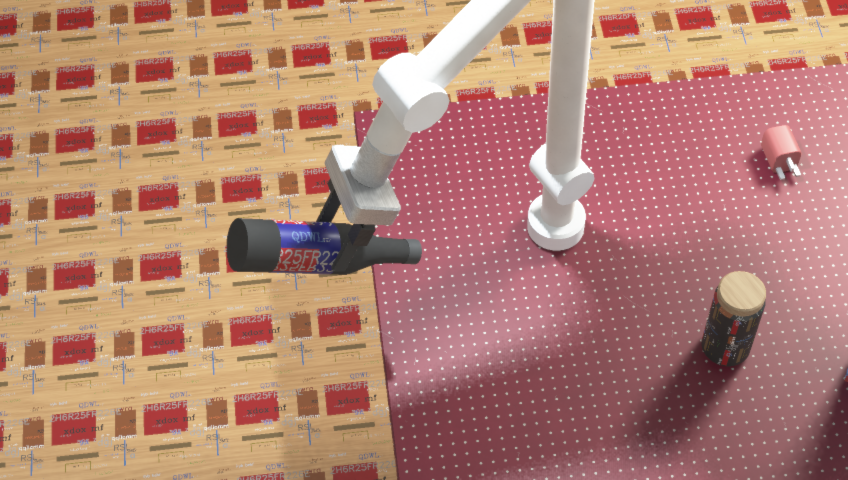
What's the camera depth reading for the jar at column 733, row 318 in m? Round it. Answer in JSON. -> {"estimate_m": 1.9}
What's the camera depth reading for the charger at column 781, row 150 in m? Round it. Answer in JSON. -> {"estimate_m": 2.1}
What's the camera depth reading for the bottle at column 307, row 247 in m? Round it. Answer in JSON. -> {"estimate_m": 1.8}
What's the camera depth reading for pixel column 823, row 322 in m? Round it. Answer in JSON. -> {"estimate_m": 2.0}
